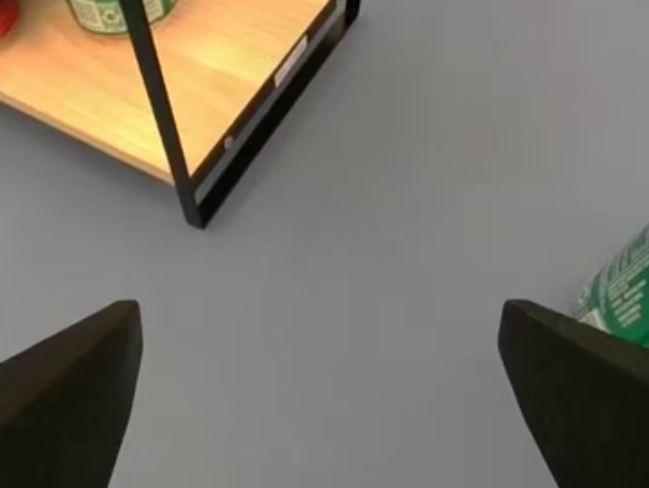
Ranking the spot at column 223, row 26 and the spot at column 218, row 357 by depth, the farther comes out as the spot at column 223, row 26.
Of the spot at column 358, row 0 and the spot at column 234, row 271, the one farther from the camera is the spot at column 358, row 0.
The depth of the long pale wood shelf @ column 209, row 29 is 32.8 cm.
